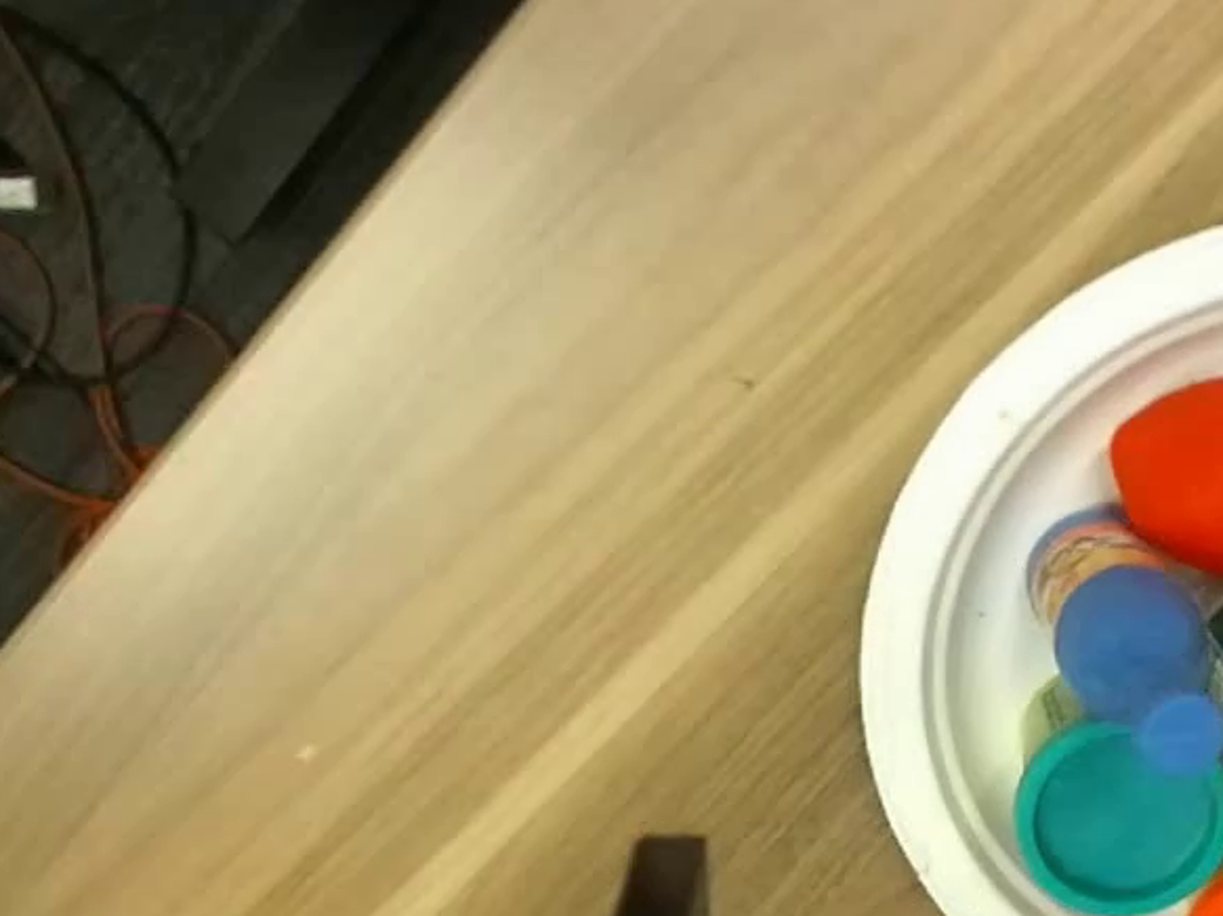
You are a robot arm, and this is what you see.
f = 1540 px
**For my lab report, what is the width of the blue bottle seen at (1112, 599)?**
32 mm

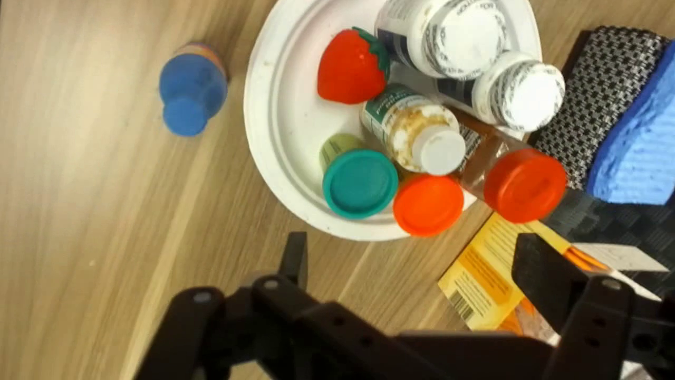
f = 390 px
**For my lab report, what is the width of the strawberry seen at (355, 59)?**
43 mm

